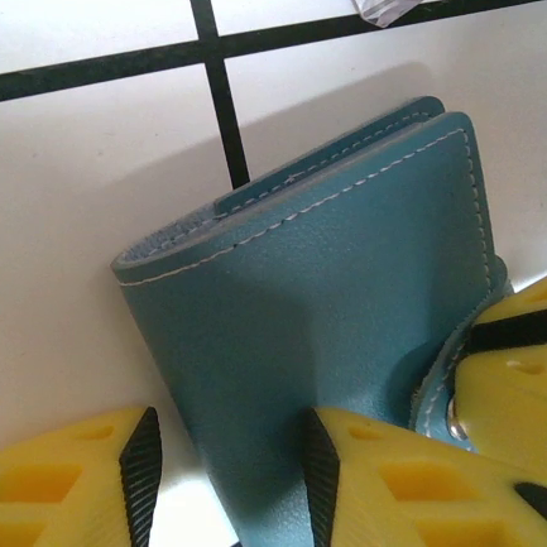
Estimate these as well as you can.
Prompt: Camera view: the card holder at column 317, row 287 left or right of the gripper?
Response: Right

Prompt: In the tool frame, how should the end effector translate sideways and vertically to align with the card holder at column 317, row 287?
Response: 15 millimeters right / 27 millimeters up

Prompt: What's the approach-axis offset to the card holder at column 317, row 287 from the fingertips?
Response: Approximately 6 millimeters

